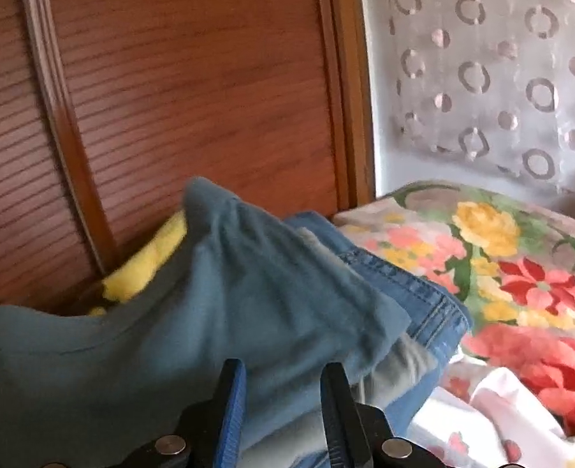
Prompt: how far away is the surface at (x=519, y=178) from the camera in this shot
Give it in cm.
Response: 157.2

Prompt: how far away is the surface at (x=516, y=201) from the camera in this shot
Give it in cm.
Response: 106.5

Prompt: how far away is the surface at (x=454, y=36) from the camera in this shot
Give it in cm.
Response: 150.6

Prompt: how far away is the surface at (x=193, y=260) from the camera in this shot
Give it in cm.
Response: 19.7

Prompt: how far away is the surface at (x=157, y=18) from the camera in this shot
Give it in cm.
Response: 62.3

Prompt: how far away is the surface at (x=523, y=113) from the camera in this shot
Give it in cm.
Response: 143.6

